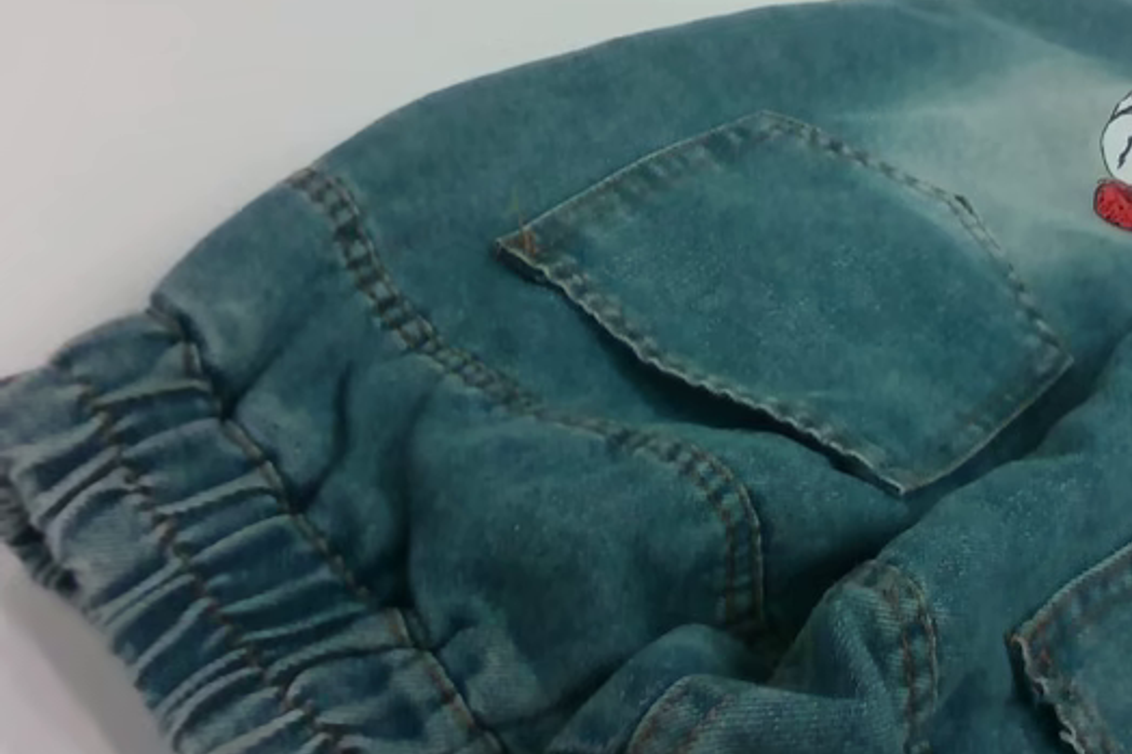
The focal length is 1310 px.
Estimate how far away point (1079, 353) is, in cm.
34.3
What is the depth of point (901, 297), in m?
0.336
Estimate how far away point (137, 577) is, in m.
0.224
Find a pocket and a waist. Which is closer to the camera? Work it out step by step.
Pocket: at (800, 288), depth: about 32.8 cm
Waist: at (219, 571), depth: about 23.2 cm
Depths: 23.2 < 32.8
Closer to the camera: waist
